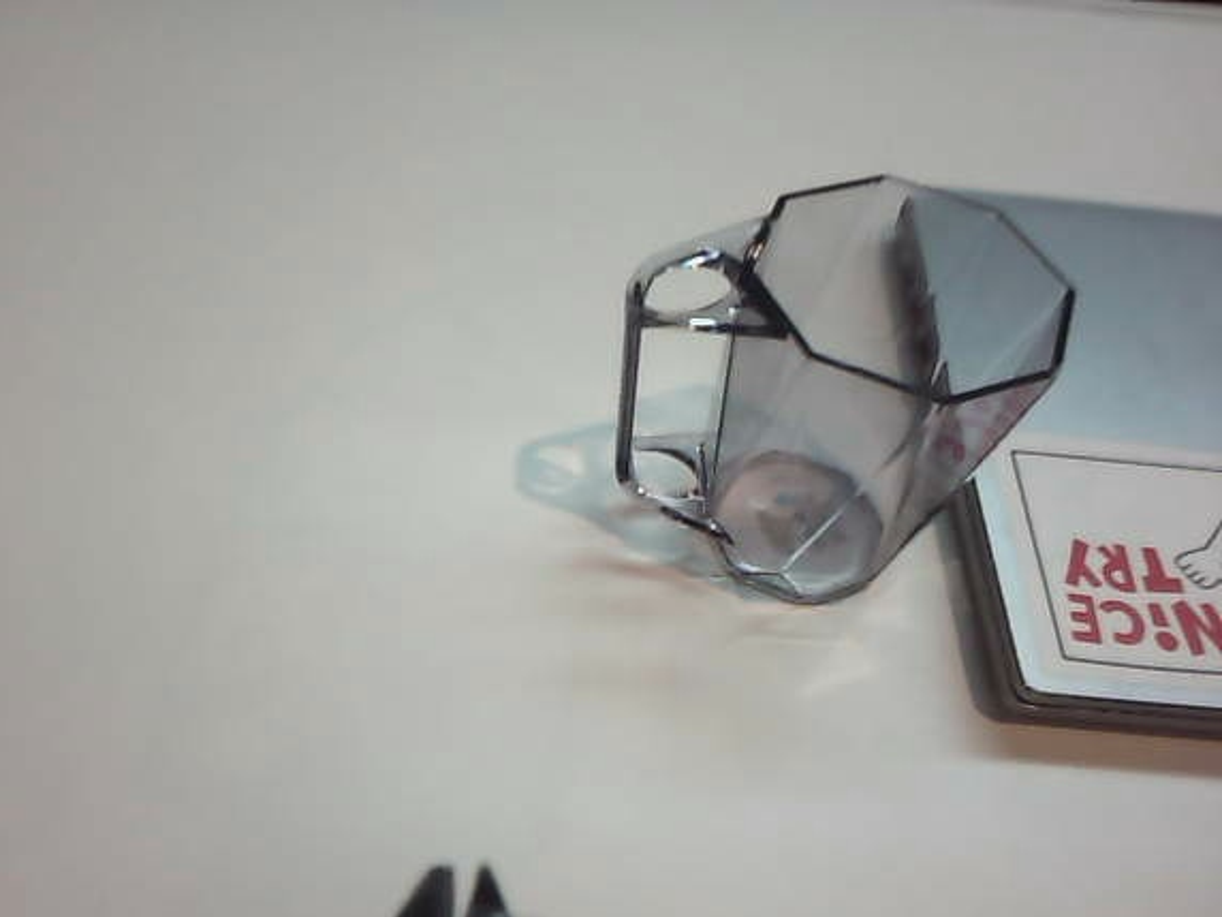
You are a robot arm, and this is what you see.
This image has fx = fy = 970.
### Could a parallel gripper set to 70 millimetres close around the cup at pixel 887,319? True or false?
false

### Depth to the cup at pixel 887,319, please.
Roughly 0.267 metres from the viewpoint.

